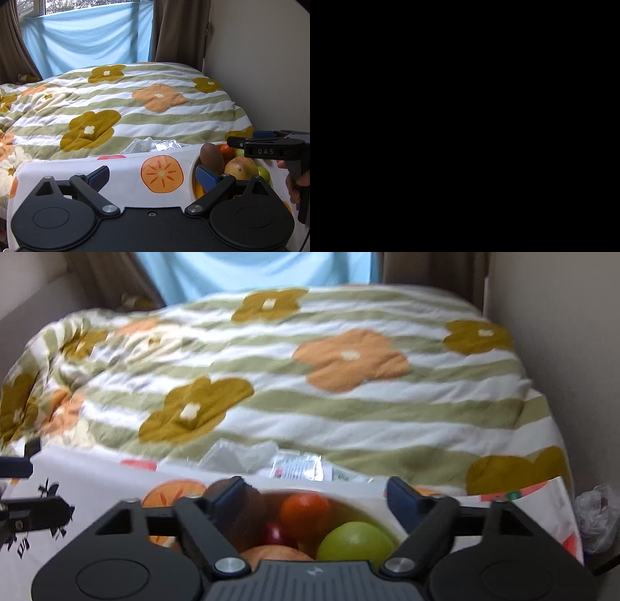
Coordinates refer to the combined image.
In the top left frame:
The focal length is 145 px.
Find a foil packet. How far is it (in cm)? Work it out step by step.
Position in the image: (168, 144)
Opposite edges: (156, 147), (178, 143)
Size in the image = √((178 − 156)² + (147 − 143)²) = 22 px
Actual size ≈ 7.9 cm
Distance = focal length × actual size ÷ size in the image = 145 × 7.9 ÷ 22 = 52.1 cm
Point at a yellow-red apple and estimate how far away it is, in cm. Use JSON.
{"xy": [241, 168], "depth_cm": 20.1}
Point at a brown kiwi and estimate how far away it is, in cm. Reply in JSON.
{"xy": [211, 158], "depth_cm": 23.5}
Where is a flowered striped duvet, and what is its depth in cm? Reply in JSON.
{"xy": [126, 108], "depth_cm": 68.9}
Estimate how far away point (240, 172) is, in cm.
19.8
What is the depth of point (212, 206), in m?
0.07
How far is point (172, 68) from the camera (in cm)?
104.1
